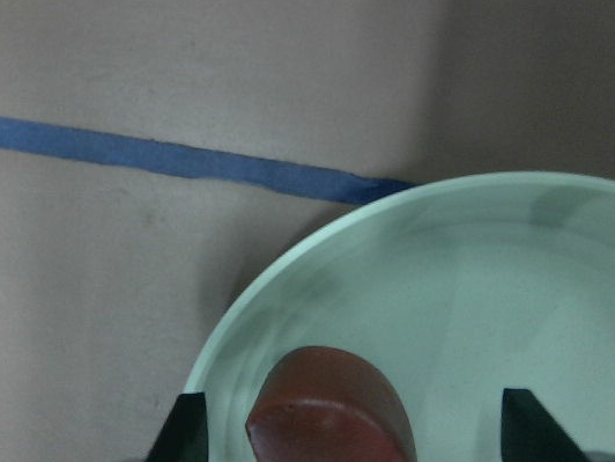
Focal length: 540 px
Measured from the camera, pixel (x=216, y=222) is 17.2 centimeters away.
Measured from the camera, pixel (x=98, y=332) is 18.4 centimeters away.
Measured from the camera, pixel (x=223, y=93) is 16.2 centimeters away.
Measured from the camera, pixel (x=75, y=34) is 15.9 centimeters away.
